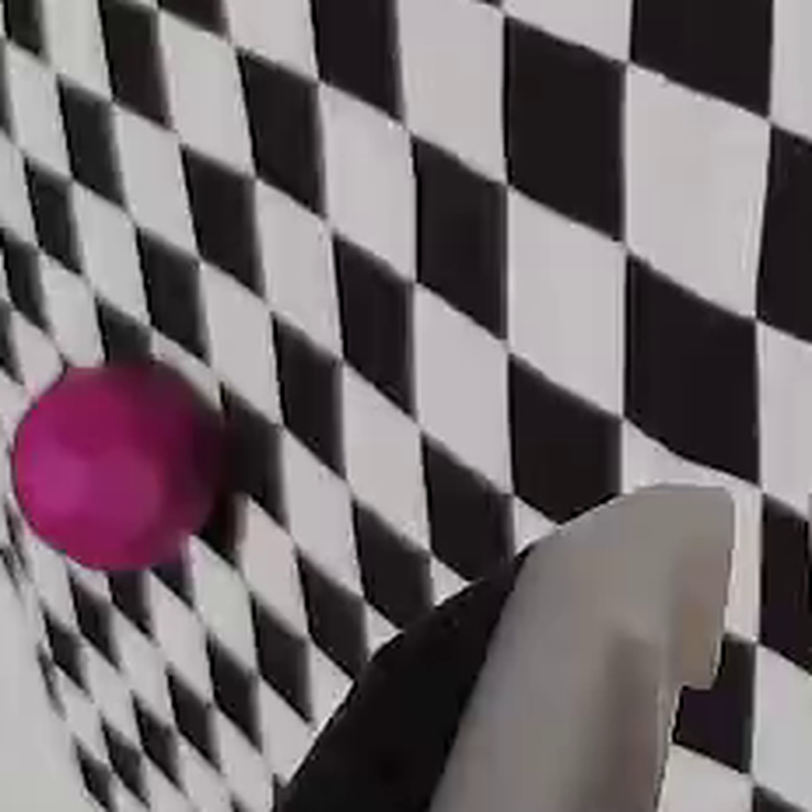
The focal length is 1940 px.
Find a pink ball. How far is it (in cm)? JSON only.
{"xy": [113, 460], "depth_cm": 27.8}
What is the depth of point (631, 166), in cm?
19.1
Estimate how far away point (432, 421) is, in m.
0.237
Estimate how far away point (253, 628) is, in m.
0.310
